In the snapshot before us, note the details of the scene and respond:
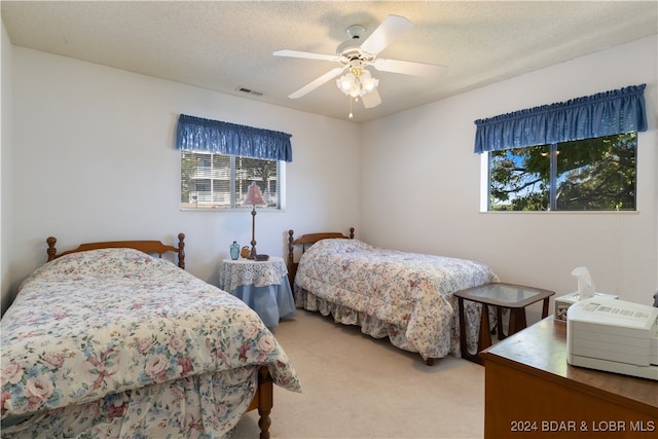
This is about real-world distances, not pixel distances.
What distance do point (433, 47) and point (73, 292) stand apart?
123 inches

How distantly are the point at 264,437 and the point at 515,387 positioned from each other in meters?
1.32

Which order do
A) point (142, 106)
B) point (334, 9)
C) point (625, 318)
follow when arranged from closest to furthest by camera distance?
point (625, 318), point (334, 9), point (142, 106)

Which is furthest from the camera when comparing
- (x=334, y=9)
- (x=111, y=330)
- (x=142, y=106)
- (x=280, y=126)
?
(x=280, y=126)

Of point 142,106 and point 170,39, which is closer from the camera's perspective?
point 170,39

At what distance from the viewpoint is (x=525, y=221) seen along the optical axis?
3217 millimetres

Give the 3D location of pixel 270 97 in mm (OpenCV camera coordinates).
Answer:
(-681, -1434, 3889)

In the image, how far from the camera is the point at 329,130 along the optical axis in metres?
4.70

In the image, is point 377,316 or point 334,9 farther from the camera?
point 377,316

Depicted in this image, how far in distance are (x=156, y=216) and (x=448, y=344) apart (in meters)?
3.00

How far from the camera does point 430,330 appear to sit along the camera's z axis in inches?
102

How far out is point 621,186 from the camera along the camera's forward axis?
9.03 feet

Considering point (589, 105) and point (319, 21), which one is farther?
point (589, 105)

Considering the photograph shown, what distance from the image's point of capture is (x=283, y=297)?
3.59 m

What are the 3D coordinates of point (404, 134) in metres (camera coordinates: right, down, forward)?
(0.99, -1.12, 4.36)

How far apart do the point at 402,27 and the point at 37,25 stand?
261 centimetres

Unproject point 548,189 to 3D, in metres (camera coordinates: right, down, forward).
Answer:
(2.12, -0.29, 3.20)

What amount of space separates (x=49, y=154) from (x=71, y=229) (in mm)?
668

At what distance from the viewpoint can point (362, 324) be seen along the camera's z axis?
10.8 feet

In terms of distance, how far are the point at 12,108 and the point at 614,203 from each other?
16.5 feet

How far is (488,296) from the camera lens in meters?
2.77

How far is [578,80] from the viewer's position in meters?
2.88

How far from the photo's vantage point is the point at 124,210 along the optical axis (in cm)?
321
